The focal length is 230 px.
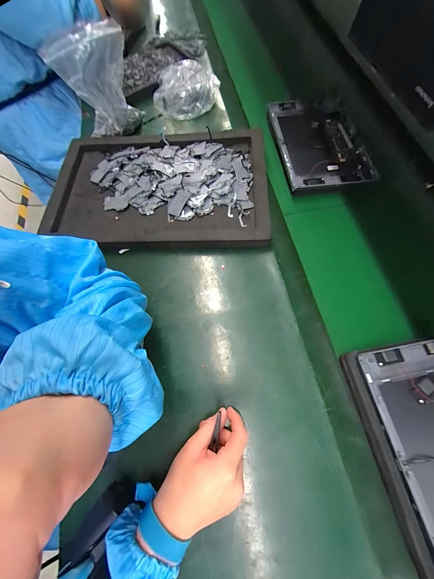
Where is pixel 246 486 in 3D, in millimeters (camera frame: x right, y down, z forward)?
(36, 239, 283)

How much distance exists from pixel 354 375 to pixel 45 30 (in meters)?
0.932

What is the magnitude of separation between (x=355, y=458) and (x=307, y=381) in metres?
0.099

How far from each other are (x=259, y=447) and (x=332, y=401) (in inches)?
4.52

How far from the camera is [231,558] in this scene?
0.261 m

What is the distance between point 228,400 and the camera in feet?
1.040

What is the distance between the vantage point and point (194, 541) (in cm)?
26.9

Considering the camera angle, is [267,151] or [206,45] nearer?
[267,151]

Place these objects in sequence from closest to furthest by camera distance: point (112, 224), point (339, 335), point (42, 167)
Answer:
point (339, 335), point (112, 224), point (42, 167)

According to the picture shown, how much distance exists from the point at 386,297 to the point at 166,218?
391 millimetres

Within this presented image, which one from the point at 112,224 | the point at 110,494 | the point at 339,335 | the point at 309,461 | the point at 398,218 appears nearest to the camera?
the point at 110,494

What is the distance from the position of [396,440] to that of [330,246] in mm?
285

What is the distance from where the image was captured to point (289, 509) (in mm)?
271

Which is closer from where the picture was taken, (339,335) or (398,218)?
(339,335)

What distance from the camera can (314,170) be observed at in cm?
44.8

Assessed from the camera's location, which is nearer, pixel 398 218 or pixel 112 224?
pixel 112 224

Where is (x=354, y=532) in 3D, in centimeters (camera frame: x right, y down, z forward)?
(15.4, 27.3, 26.2)

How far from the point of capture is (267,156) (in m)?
0.454

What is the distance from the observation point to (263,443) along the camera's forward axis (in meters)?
0.296

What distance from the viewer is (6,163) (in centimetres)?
83.9

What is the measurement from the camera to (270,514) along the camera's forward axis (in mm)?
270

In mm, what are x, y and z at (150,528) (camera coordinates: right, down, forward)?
(-64, 231, 225)

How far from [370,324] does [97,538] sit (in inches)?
17.51
